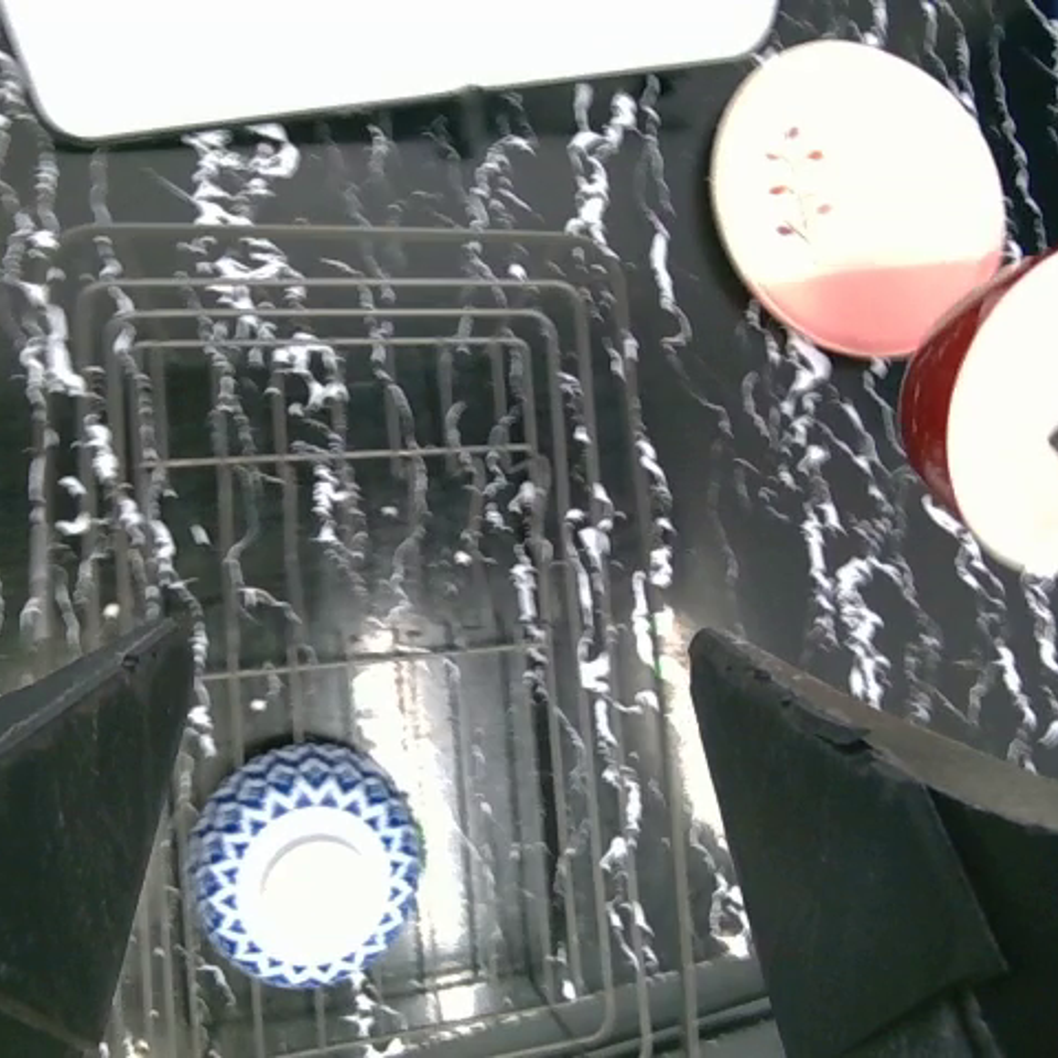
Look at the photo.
Q1. need width of the blue-and-white patterned bowl near <307, 847>
A rough figure will do.
A1. about 104 mm

Q2. Please tell me the depth of the blue-and-white patterned bowl near <307, 847> as seen from the camera. A rough figure will do.
A2. about 379 mm

Q3. What's the range from the camera to the pale pinkish-cream round plate near <856, 181>? A rough figure will do.
A3. about 556 mm

